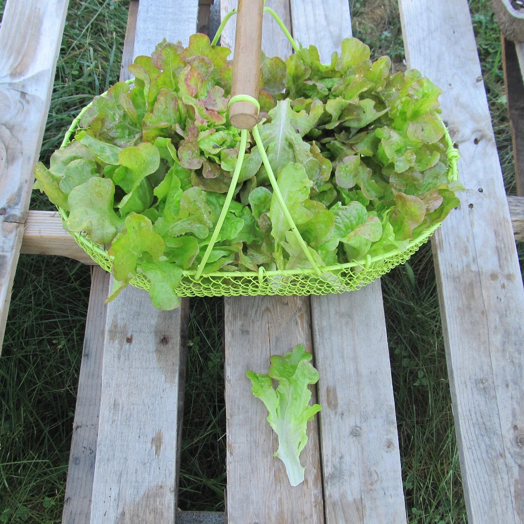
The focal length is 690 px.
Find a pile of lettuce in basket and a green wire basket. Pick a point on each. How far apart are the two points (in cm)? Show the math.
Pile of lettuce in basket: pixel (258, 182), depth ≈ 68.7 cm
Green wire basket: pixel (272, 277), depth ≈ 65.7 cm
Difference in the image plane ≈ 9.6 cm
Depth difference = 68.7 - 65.7 = 3.0 cm
Straight-line distance = sqrt(difference in the image plane^2 + depth difference^2) = sqrt(9.6^2 + 3.0^2) = 10.1 cm
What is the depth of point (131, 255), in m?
0.619
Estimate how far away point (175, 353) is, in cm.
74.0
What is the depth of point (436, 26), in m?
0.875
